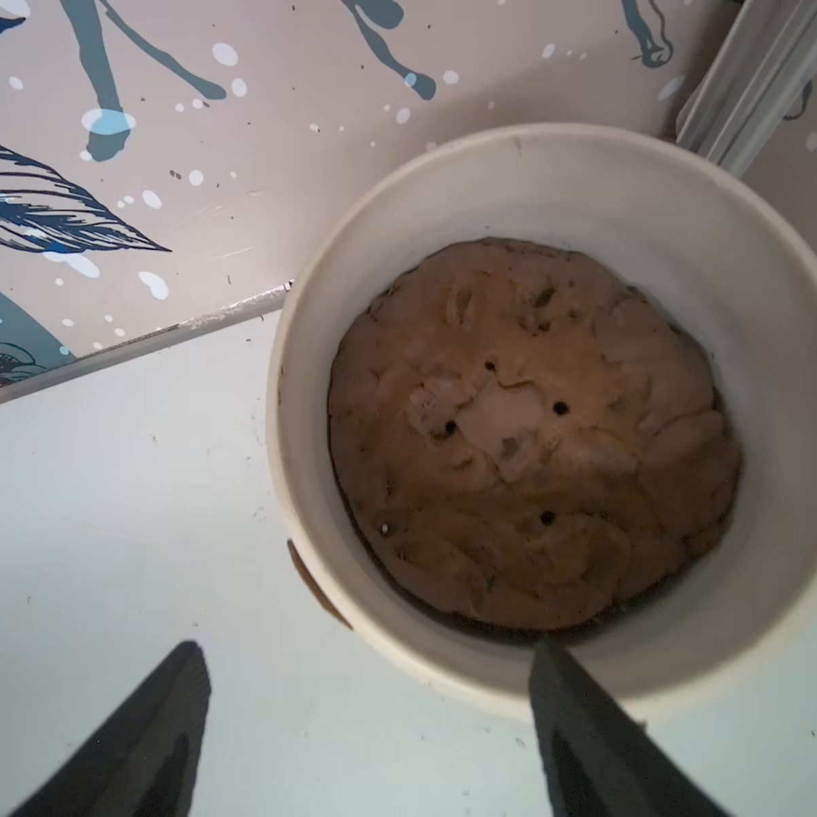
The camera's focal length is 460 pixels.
> In this wrist-cam shot, is the white bowl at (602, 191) right of the fingers?
yes
> Up or down, and how much, to bring the fingers in line with the white bowl in the wrist camera picture? Answer in centimeters. Use signs: + is up.
7.6
> how far ahead of the gripper tips is the white bowl along its axis
Answer in centimeters.
15.8
